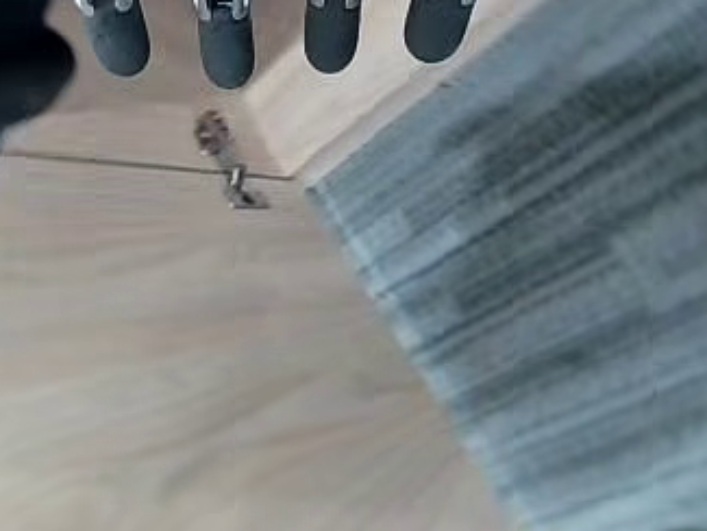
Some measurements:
Prompt: Is the point at (547, 186) located more distant from the camera compared to the point at (305, 473)?
Response: yes

Prompt: Estimate how far from the lens the point at (629, 334) is.
Response: 638 mm

Prompt: Of the point at (107, 186) and the point at (658, 434), which lies nearer to the camera?
Response: the point at (107, 186)

Prompt: Quick one: the point at (38, 458) or the point at (444, 177), which is farther out from the camera?
Response: the point at (444, 177)

Prompt: Tell me the distance between the point at (107, 186) and the point at (444, 177).
Response: 357 mm

Prompt: If I drew a straight line from the point at (629, 334) to the point at (547, 186), how long would it be?
Response: 138 mm

